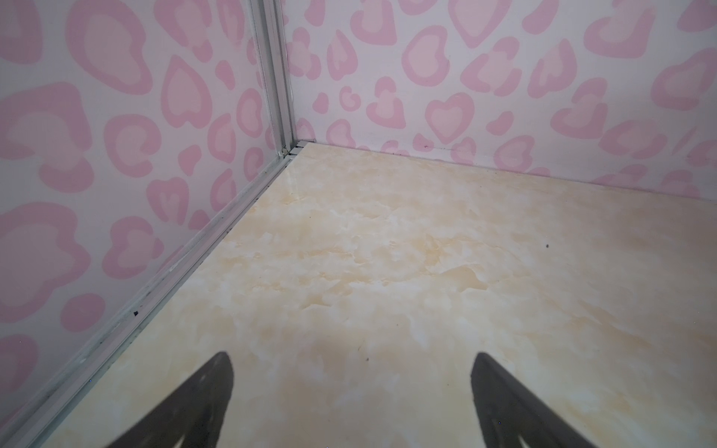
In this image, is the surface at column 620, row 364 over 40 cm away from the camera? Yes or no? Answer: no
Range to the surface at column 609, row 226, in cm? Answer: approx. 30.2 cm
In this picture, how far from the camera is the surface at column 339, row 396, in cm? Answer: approx. 17.7 cm
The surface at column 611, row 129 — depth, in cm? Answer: approx. 35.5 cm
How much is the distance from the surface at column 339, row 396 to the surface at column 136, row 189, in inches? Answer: approx. 11.1 in
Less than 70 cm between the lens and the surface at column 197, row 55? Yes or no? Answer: yes
